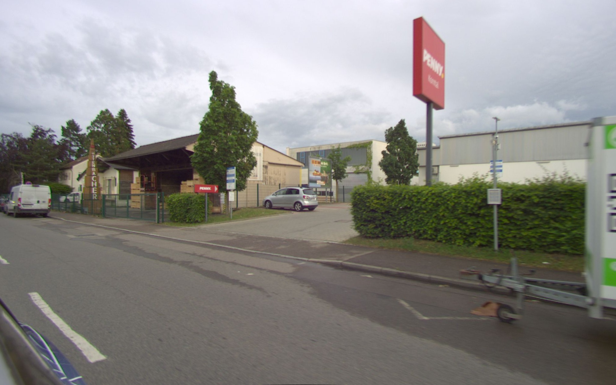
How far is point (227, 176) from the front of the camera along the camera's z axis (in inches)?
756

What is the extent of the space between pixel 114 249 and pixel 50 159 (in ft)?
226

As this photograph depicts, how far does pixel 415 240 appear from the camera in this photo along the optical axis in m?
8.78

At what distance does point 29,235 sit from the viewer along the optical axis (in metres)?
14.0

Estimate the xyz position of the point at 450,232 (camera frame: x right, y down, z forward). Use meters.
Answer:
(3.94, 1.06, 8.52)

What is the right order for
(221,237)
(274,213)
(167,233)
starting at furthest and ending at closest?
(274,213)
(167,233)
(221,237)

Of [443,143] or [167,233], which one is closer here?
[167,233]

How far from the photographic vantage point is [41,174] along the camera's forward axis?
215ft

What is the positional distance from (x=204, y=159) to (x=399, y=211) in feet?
41.3

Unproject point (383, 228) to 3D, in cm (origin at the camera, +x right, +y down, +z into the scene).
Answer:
(250, 113, 1001)

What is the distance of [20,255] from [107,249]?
6.81 feet

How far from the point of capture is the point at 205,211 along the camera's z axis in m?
16.9

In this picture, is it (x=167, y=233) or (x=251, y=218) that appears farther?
(x=251, y=218)

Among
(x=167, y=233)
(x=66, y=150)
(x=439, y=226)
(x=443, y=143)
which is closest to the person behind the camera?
(x=439, y=226)

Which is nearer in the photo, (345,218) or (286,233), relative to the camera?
(286,233)

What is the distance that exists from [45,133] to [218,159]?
76125mm

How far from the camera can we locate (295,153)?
59826 mm

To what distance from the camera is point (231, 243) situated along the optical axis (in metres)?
11.4

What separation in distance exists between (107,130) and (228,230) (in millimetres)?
79357

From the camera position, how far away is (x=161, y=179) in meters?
41.5

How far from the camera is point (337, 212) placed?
74.4 feet

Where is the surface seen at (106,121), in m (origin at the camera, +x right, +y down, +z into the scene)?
(-48.71, -16.79, 79.02)

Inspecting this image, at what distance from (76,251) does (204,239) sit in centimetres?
418
